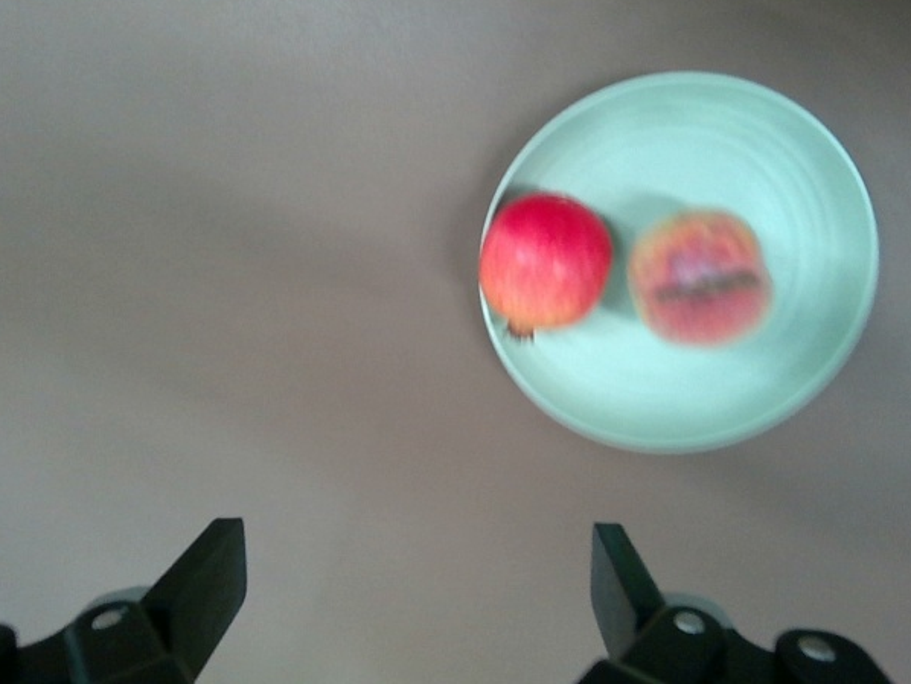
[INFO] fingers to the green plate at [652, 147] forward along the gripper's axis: 20.5cm
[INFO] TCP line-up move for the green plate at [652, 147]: Right by 12.7cm and up by 14.1cm
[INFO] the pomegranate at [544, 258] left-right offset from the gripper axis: Right by 5.7cm
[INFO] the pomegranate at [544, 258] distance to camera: 31.8cm
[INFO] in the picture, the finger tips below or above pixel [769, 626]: Above
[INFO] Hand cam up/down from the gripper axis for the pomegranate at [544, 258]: Up
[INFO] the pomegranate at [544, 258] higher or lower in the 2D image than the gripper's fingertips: Higher
